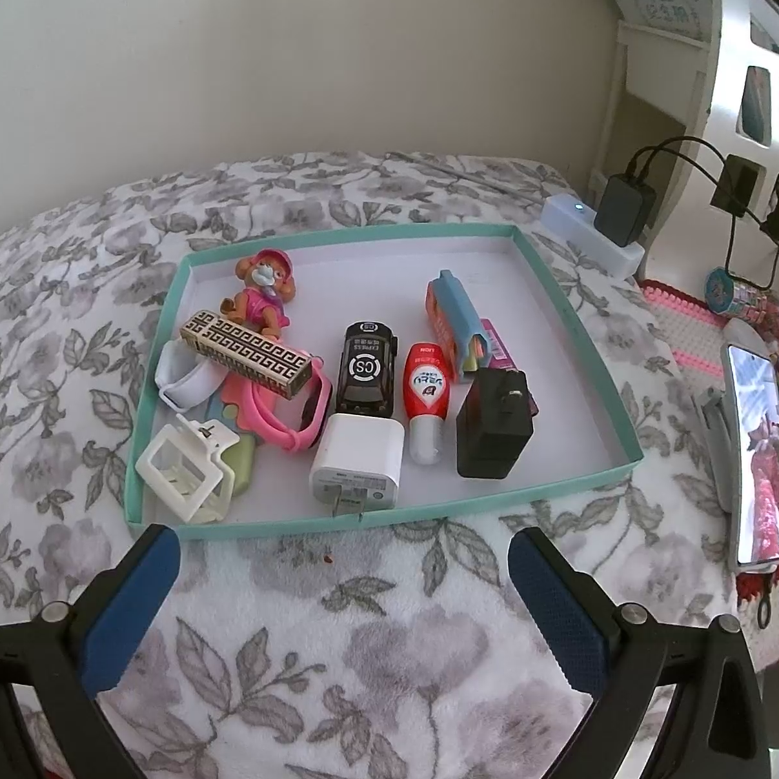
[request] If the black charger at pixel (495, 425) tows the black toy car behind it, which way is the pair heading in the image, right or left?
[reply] right
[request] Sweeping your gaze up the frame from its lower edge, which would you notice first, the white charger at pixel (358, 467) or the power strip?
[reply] the white charger
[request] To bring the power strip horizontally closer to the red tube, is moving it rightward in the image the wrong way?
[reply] yes
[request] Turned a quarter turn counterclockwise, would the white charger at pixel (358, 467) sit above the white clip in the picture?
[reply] yes
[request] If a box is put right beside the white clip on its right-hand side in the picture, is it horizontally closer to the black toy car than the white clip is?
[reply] yes
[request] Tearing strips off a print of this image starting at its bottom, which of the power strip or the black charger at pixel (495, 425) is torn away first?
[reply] the black charger
